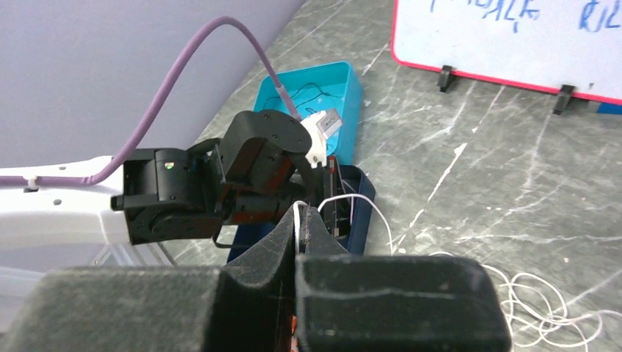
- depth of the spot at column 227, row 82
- 72.5 centimetres
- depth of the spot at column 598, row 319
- 31.6 centimetres
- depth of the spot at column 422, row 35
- 48.3 centimetres
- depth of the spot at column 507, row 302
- 35.1 centimetres
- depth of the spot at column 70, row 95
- 53.3 centimetres
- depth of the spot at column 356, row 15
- 65.6 centimetres
